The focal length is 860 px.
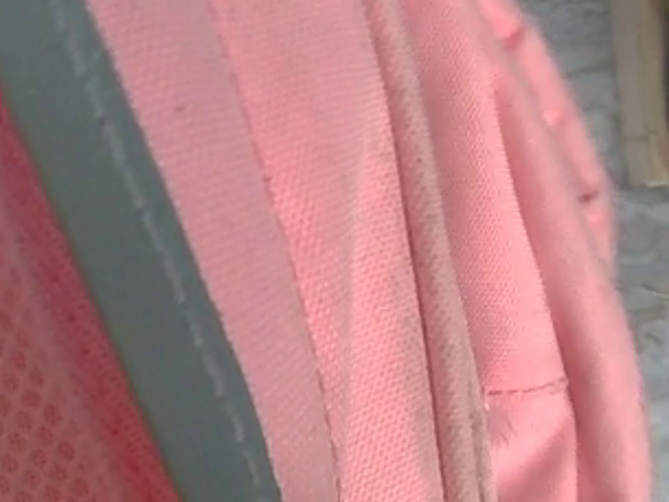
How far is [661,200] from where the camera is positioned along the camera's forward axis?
29.2 cm

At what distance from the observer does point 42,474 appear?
93 millimetres

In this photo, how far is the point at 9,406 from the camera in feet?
0.301

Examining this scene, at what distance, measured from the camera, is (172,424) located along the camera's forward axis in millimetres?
71

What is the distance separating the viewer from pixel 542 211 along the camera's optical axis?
16.6cm

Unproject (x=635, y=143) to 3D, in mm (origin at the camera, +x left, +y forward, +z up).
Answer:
(-95, 281, 33)

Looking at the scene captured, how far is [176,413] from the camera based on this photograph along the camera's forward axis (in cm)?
7.1

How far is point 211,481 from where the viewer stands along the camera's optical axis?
7.0 cm

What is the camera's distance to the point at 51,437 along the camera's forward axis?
3.65 inches

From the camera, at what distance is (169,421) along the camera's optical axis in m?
0.071
